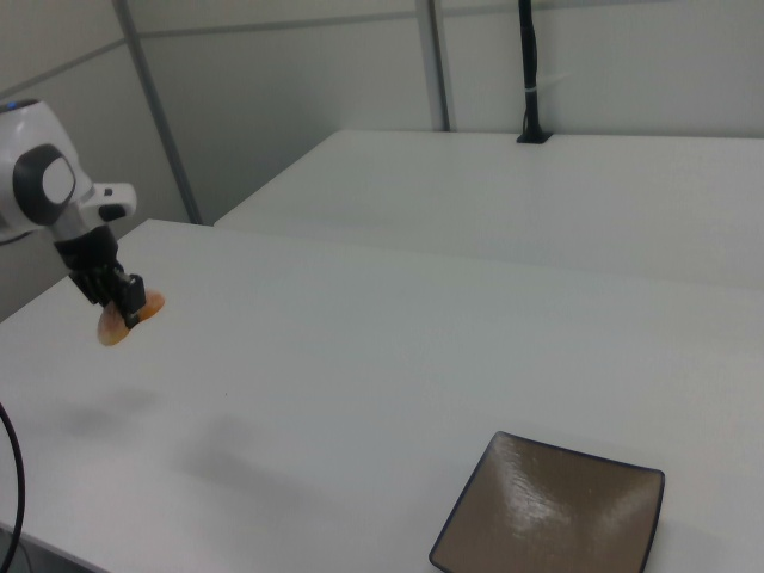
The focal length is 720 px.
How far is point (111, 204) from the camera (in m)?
0.968
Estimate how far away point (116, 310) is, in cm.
109.8
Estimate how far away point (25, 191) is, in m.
0.830
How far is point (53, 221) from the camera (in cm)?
87.6
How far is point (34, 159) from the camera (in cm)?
85.0
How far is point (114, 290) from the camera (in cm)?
104.8
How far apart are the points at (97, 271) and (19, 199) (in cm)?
22.0
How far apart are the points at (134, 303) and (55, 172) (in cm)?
25.4
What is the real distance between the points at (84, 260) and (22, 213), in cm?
16.7
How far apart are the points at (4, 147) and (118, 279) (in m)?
0.247
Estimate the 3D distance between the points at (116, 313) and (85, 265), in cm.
12.2
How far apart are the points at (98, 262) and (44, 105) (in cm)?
21.8
